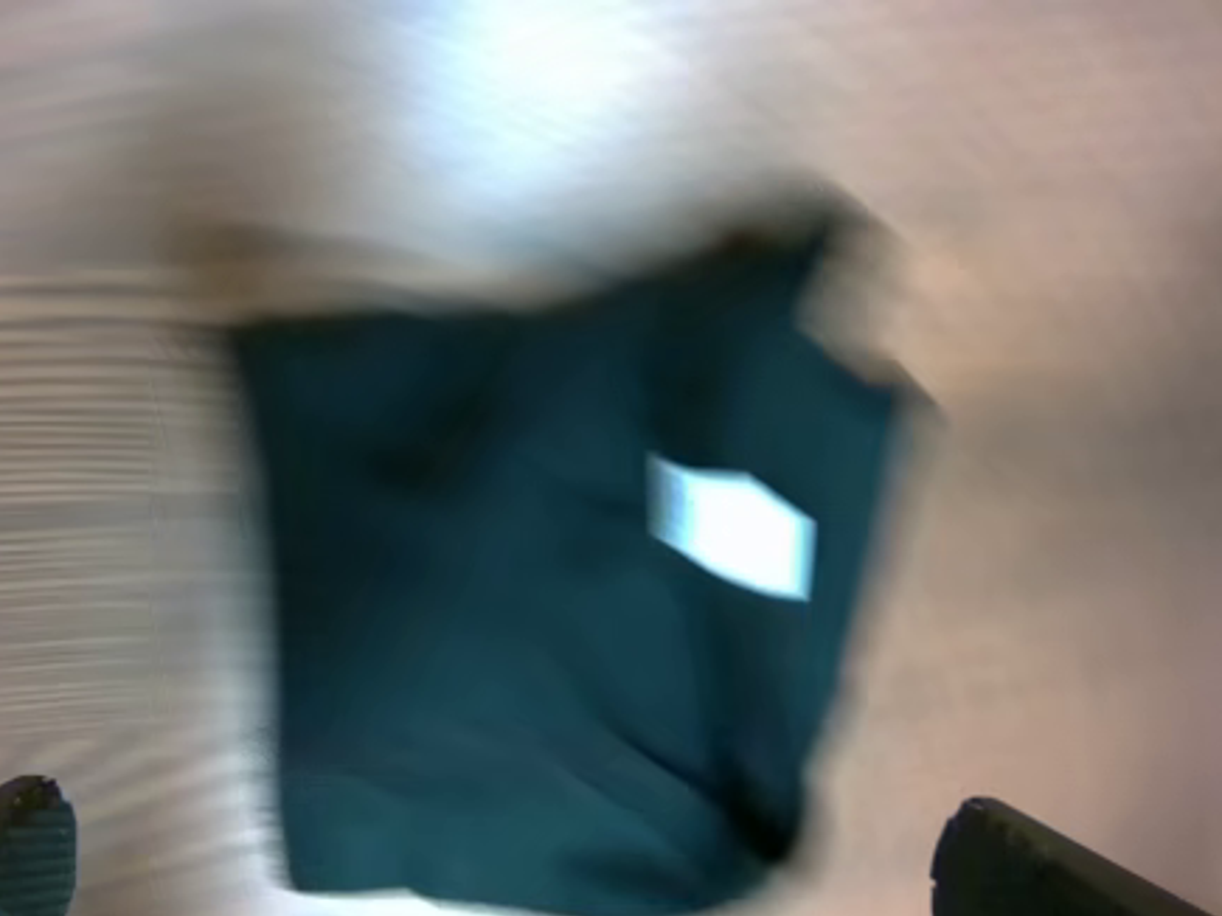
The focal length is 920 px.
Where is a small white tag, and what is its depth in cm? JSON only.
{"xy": [723, 518], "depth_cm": 31.9}
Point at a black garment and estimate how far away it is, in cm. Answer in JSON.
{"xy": [554, 701], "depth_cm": 34.3}
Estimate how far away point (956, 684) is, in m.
0.379
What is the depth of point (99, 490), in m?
0.291
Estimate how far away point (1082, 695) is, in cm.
39.2
